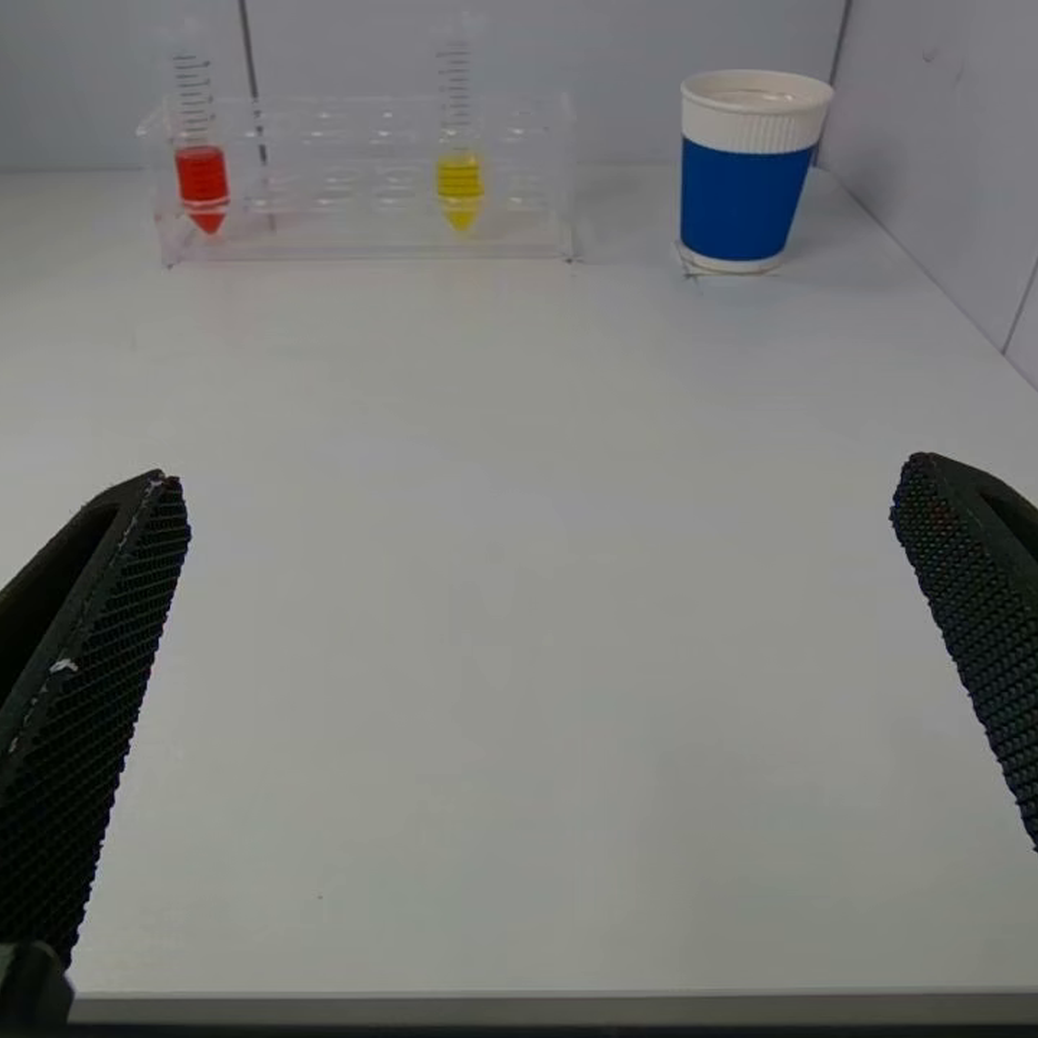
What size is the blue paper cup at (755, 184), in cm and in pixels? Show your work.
True span ≈ 11.1 cm
Edges: (754, 273), (757, 71)
Span in pixels = √((757 − 754)² + (273 − 71)²) = 202 px
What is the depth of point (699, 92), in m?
0.502
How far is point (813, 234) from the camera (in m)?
0.564
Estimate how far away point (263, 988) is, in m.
0.210
